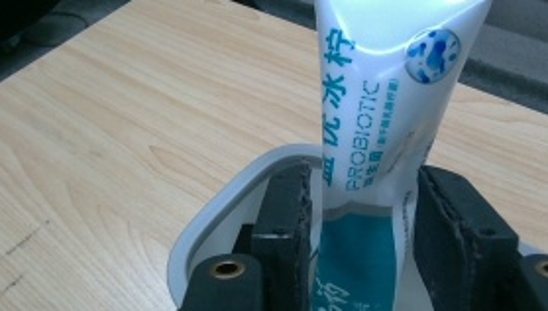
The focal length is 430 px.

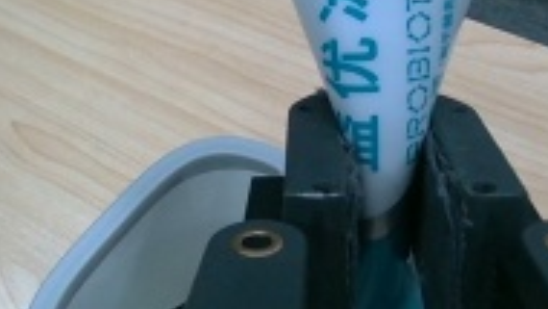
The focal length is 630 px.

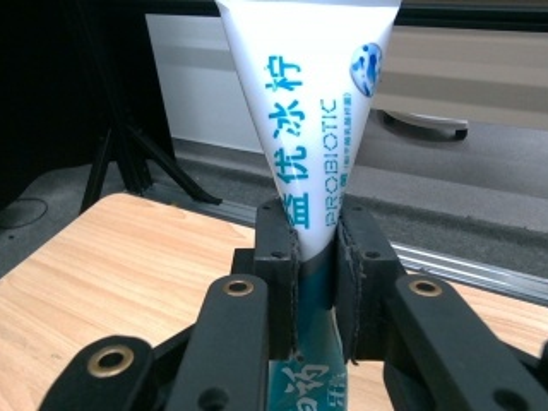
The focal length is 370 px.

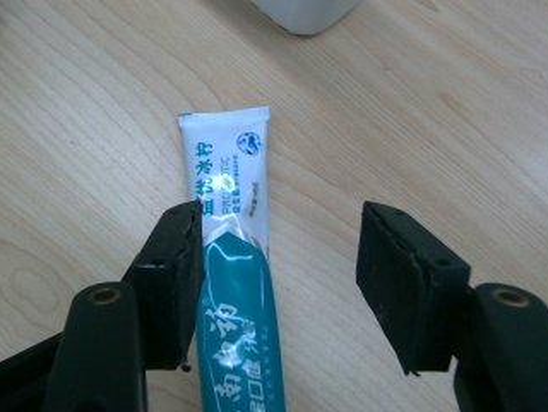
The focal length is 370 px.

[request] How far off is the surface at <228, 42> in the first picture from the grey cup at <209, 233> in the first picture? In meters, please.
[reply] 0.28
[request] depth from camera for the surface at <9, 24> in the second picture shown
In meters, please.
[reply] 0.36
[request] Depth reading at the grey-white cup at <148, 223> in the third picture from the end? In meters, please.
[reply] 0.17
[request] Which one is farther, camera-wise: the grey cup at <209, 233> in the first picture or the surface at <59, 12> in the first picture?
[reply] surface at <59, 12> in the first picture
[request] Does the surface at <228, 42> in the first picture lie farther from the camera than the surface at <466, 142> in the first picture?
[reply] Yes.
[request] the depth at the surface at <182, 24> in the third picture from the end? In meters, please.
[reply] 0.35
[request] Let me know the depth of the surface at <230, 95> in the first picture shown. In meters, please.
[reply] 0.35
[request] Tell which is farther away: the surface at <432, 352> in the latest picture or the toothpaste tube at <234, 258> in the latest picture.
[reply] toothpaste tube at <234, 258> in the latest picture
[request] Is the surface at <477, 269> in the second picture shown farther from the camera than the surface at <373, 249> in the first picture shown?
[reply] No.
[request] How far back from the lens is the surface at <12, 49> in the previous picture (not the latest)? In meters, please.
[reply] 1.16
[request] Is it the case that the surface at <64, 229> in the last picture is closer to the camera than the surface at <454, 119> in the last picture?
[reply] Yes.
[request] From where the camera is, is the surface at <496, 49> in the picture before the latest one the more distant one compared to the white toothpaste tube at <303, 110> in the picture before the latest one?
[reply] Yes.
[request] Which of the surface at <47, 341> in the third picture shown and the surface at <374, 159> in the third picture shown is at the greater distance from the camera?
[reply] surface at <374, 159> in the third picture shown
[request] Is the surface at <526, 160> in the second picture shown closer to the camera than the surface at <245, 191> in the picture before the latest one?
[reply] Yes.
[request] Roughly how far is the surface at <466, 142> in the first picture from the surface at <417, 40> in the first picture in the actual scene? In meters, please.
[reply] 0.23
